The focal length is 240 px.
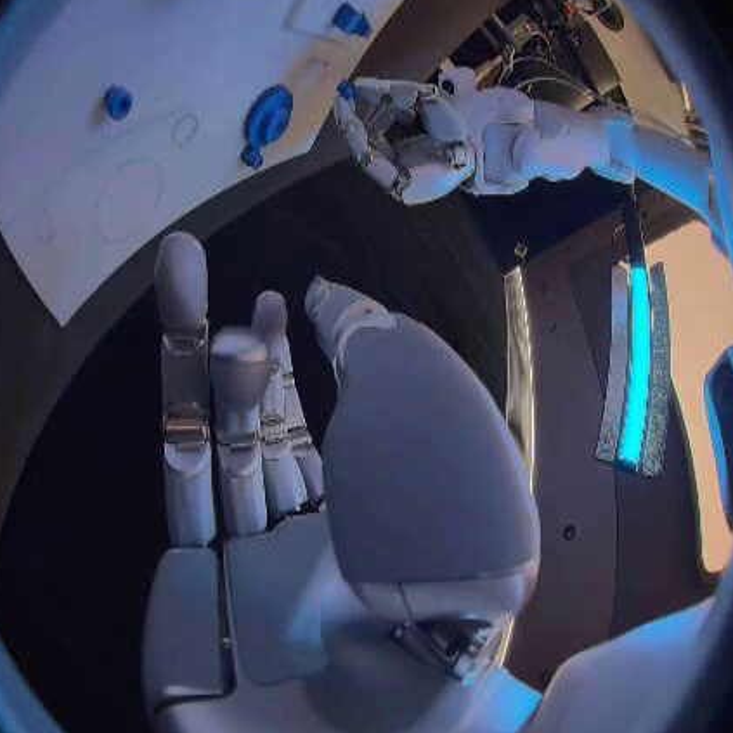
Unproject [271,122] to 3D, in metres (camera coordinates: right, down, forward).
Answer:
(-0.089, -0.197, 0.170)

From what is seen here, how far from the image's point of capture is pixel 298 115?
8.64 inches

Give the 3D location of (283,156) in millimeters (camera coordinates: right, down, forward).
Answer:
(-114, -246, 271)

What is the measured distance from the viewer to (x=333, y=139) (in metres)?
0.393

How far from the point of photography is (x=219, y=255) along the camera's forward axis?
0.925 ft

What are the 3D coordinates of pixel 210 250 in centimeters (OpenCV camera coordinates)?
(-22.0, -13.7, 27.0)

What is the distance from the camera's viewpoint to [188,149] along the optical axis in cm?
12.2

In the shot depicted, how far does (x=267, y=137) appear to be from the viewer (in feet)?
0.597

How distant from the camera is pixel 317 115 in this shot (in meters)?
0.253

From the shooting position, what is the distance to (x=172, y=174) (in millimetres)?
124

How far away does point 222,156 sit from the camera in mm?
166

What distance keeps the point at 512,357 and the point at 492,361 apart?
0.676m

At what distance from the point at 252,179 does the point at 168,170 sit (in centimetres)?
19.0

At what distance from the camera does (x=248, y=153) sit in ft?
0.617
